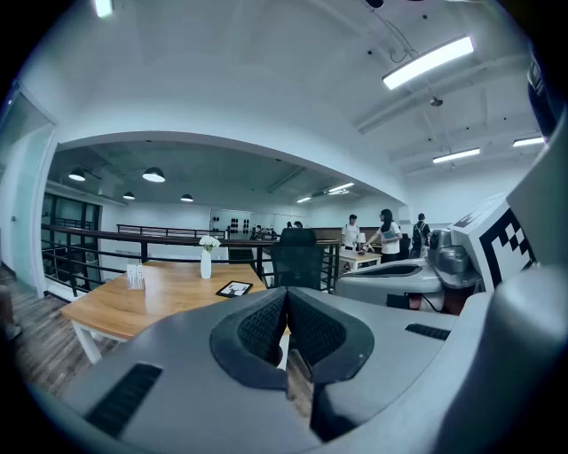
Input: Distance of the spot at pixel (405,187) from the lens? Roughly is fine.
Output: About 390 cm.
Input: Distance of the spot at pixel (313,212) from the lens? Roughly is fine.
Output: About 661 cm.
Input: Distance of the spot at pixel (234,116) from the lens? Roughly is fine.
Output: About 141 cm.
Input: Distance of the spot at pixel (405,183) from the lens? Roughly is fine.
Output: About 394 cm.
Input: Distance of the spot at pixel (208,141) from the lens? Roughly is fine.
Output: About 137 cm.
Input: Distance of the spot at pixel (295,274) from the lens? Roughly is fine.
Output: About 121 cm.
